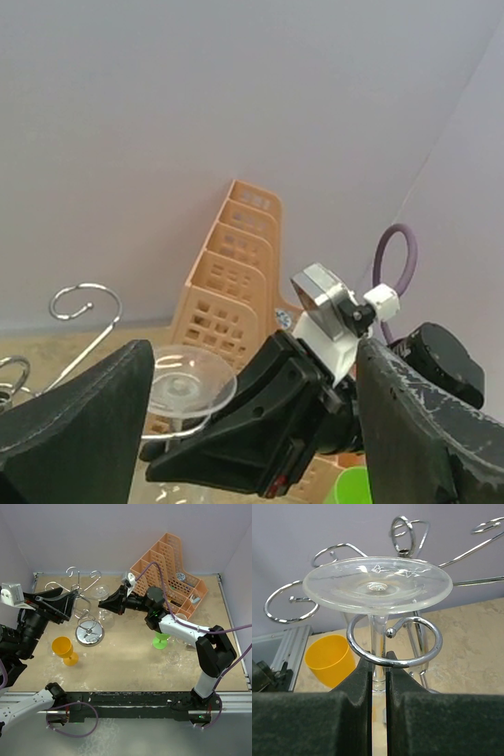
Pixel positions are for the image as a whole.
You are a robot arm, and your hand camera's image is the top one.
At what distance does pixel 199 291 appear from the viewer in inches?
22.41

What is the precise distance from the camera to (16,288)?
0.79 m

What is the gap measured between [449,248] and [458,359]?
0.64 m

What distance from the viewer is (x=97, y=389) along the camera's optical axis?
10.4 cm

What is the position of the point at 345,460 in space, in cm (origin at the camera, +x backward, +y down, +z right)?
(-73.6, 29.4, 13.2)

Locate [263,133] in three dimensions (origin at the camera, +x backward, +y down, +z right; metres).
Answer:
(-0.821, -0.181, 0.019)

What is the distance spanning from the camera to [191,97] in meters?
0.73

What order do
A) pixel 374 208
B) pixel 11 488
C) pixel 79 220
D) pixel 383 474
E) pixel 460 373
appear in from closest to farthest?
pixel 11 488 → pixel 383 474 → pixel 460 373 → pixel 79 220 → pixel 374 208

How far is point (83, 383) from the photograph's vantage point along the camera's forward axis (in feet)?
0.35

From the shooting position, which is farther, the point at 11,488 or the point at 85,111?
the point at 85,111

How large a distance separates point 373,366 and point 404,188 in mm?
980

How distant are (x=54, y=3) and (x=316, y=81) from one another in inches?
14.98

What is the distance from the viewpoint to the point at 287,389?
34.1 centimetres

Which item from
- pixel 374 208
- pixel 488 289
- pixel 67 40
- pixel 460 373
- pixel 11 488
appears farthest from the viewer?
pixel 374 208

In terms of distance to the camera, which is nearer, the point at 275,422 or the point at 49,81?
the point at 275,422

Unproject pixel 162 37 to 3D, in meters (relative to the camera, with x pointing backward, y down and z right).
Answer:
(-0.669, -0.265, -0.110)

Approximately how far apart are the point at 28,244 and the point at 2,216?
0.06 meters

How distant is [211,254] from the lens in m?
0.64

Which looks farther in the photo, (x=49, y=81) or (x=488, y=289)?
(x=488, y=289)

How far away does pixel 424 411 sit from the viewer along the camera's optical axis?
9.1 cm

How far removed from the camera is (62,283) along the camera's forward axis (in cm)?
81.9

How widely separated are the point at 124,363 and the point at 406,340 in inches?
12.06

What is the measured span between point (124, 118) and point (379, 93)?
422 millimetres
